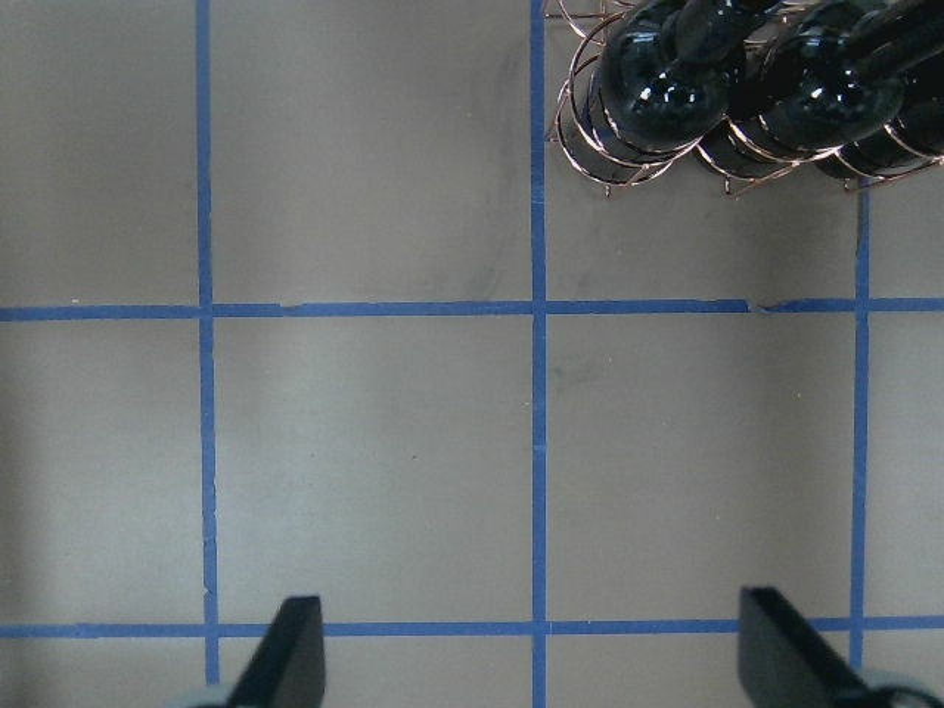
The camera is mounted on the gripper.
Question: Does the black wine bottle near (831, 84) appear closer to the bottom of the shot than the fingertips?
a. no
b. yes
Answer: a

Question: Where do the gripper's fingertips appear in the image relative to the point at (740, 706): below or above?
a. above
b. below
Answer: a

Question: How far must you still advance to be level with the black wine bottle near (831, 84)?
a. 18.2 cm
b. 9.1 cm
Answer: a

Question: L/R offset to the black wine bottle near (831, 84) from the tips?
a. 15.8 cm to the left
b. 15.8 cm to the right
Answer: b

